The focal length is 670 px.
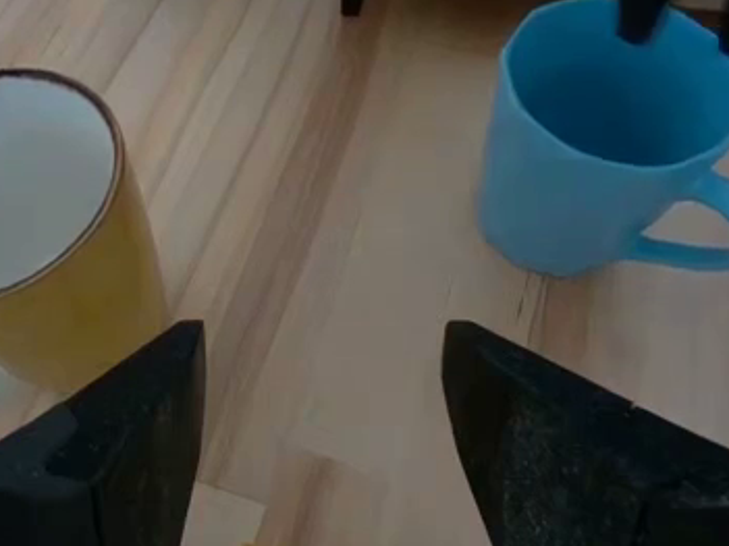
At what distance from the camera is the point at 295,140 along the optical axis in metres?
0.36

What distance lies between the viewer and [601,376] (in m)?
0.31

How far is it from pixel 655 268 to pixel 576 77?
101 mm

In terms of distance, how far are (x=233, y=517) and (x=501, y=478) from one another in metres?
0.21

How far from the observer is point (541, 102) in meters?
0.30

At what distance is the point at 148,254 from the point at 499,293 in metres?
0.16

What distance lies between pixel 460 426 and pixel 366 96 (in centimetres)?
30.0

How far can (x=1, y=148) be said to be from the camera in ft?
0.70

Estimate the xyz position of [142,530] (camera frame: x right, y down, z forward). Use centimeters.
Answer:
(-2.3, 2.7, 6.9)

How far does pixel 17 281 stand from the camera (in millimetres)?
187

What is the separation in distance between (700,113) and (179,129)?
24.7 centimetres

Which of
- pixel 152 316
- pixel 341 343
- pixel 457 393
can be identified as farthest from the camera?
pixel 341 343

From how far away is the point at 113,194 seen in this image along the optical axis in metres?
0.20

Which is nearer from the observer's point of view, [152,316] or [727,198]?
[727,198]

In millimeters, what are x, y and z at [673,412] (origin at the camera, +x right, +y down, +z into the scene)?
(129, 58, 305)

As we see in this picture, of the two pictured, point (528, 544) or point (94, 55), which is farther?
point (94, 55)

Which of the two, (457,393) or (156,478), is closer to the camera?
(156,478)

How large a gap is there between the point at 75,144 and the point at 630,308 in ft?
0.82

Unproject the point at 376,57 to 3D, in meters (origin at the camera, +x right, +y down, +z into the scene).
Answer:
(0.006, -0.126, 0.391)

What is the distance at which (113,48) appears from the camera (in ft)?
1.27

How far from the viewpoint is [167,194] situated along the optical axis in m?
0.34

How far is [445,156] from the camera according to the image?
0.36m

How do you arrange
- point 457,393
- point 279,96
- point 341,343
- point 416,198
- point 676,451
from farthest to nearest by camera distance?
1. point 279,96
2. point 416,198
3. point 341,343
4. point 457,393
5. point 676,451
